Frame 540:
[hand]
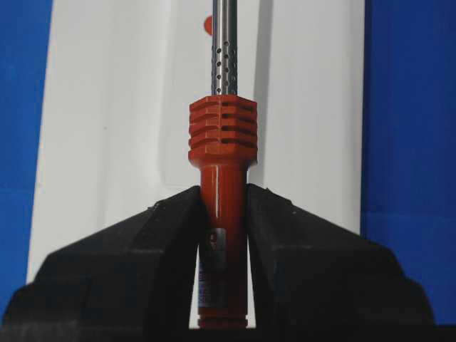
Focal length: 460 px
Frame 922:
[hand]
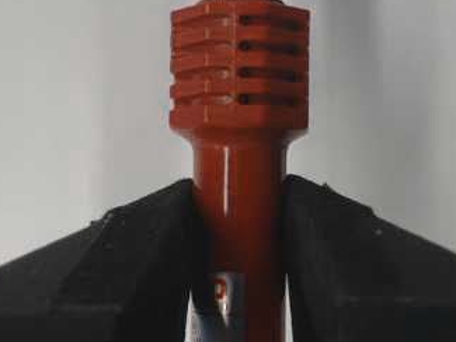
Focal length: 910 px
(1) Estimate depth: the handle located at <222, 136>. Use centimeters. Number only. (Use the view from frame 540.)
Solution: 15.3
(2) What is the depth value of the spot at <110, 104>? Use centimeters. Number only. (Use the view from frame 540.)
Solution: 32.2
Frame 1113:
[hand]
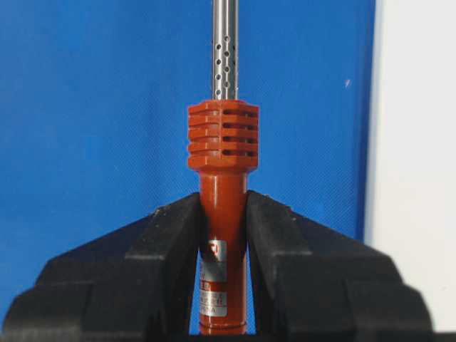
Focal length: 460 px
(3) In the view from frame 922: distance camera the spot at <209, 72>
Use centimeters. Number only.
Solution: 15.4
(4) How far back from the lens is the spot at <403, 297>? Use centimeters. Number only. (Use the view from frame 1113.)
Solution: 7.4
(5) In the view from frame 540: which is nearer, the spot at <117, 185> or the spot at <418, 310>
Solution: spot at <418, 310>
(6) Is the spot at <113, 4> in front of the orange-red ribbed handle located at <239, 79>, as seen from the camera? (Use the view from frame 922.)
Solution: No.
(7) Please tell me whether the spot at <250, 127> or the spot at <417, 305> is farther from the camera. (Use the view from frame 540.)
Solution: spot at <250, 127>
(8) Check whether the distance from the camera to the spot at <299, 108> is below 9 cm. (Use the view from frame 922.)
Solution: No.
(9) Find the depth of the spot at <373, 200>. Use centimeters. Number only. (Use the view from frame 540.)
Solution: 34.4
